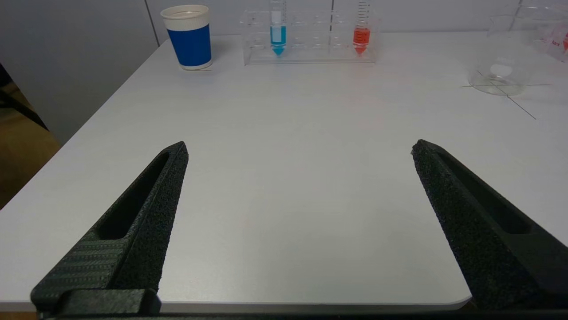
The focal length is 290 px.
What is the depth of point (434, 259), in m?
0.231
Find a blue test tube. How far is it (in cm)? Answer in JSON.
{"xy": [281, 37], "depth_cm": 50.5}
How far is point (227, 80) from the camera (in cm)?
48.3
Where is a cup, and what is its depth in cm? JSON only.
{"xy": [186, 18], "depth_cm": 44.8}
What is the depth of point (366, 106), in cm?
40.8
